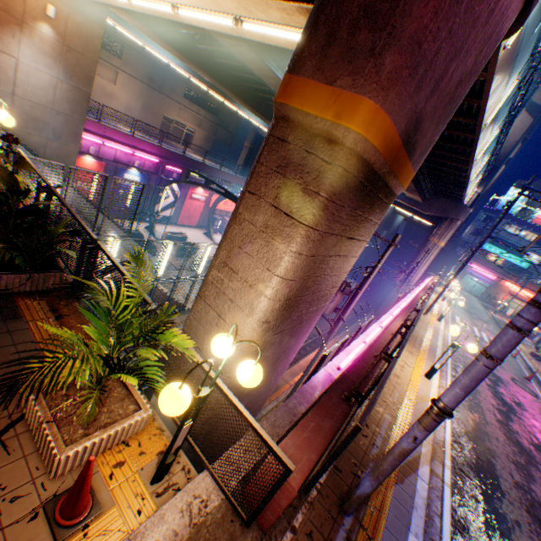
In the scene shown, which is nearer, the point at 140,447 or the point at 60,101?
the point at 140,447

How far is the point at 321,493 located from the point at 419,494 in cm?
233

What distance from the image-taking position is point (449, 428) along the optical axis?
8094 mm

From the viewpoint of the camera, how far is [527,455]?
346 inches

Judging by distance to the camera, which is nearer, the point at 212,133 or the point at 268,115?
the point at 268,115

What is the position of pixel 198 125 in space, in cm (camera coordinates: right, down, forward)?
(-1264, -2536, 4731)

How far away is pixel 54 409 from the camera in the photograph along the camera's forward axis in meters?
2.85

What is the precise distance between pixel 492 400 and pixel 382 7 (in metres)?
14.6

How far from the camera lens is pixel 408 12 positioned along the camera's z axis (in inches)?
105

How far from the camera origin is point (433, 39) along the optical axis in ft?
9.35

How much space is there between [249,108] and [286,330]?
28487 millimetres

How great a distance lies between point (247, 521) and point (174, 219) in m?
28.5

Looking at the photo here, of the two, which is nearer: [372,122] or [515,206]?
[372,122]

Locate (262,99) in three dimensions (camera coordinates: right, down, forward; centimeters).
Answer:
(-81, -1727, 2730)

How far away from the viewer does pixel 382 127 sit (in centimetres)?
314

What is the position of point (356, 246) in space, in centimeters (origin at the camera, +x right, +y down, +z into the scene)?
(167, -47, 527)

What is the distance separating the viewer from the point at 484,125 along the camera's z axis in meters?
11.4

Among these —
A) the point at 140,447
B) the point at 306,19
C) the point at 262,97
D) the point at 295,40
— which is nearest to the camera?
the point at 140,447

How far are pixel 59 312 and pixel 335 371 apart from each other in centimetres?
622

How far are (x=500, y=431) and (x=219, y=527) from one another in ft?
35.7

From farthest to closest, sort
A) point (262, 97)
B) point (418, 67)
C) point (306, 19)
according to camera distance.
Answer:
point (262, 97) → point (306, 19) → point (418, 67)

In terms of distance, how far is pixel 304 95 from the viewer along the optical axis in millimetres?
3299

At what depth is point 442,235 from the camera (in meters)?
29.3
